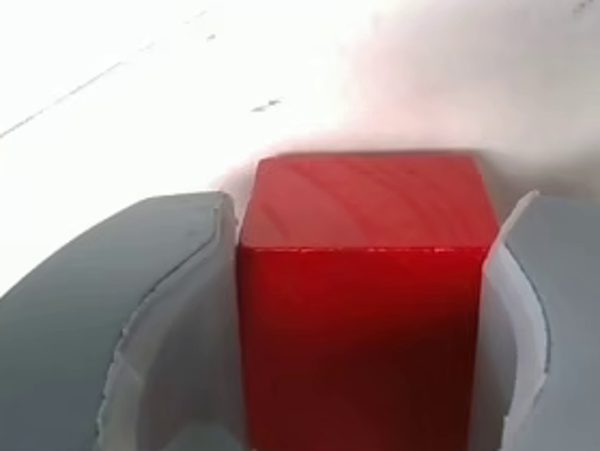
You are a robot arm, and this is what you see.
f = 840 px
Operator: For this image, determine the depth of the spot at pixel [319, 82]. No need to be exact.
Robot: It's 6in away.
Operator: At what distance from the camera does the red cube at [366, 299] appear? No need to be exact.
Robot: It's about 5in away.
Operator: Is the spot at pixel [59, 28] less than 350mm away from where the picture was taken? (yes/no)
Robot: yes
